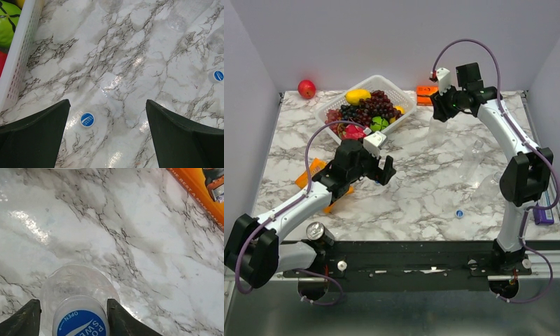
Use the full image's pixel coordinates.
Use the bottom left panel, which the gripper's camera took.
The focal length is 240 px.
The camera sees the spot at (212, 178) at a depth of 34 cm.
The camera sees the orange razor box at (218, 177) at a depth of 34 cm.
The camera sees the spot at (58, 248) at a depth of 32 cm.
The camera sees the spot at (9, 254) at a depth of 31 cm.
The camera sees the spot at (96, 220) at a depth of 33 cm.
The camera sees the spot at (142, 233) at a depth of 34 cm.
